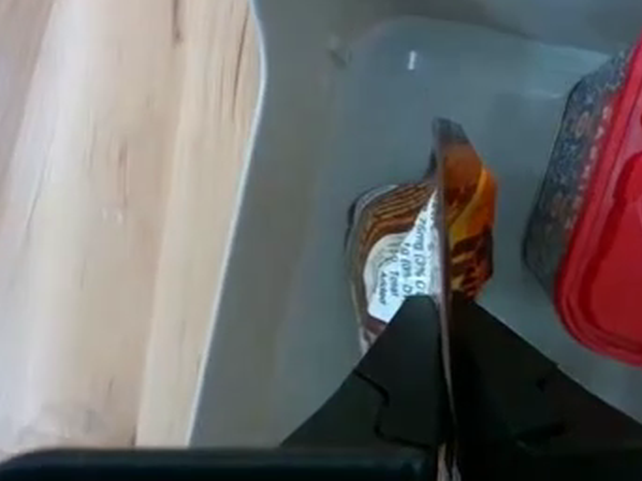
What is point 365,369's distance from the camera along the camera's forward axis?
76 mm

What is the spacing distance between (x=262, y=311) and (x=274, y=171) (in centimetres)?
4.5

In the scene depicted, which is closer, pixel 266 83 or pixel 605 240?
pixel 605 240

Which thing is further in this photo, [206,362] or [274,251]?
[274,251]

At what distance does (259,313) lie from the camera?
17.8 cm

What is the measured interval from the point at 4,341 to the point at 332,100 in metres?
0.147

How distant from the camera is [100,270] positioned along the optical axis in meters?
0.219

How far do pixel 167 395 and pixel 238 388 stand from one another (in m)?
0.053

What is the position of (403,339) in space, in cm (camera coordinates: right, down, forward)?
(1.2, 1.4, 8.5)

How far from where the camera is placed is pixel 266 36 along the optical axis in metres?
0.132

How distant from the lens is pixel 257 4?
0.125 m

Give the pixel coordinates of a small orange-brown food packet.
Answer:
(418,234)

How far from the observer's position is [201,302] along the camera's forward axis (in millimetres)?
212

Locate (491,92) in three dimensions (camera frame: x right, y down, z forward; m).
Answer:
(0.053, -0.046, 0.183)

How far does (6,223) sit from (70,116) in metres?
0.045

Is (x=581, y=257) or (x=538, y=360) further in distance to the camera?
(x=581, y=257)

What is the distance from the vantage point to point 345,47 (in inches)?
7.29

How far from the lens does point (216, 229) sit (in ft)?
0.684
